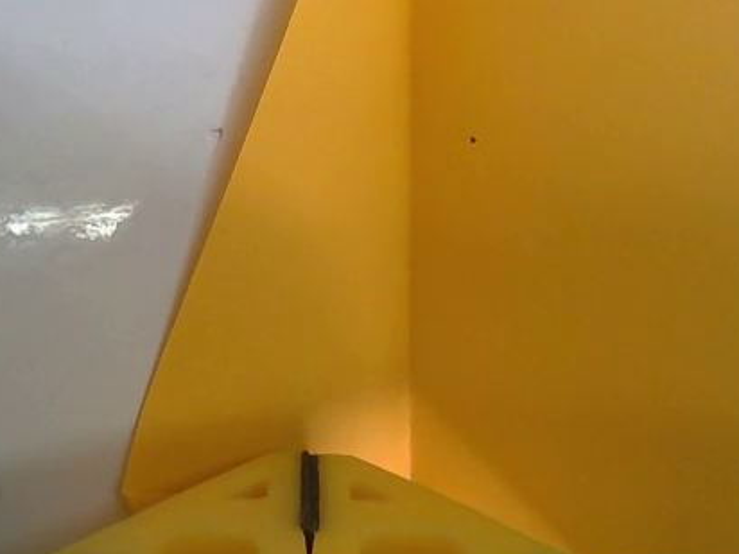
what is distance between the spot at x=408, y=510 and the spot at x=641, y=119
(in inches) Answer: 2.2 inches.
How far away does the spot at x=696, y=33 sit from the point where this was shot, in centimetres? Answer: 8.7 centimetres.
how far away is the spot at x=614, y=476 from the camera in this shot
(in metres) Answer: 0.103 metres.
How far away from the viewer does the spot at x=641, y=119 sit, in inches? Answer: 3.6 inches.
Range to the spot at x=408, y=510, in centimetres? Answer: 7.7 centimetres.
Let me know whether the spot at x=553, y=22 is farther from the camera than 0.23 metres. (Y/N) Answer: N.
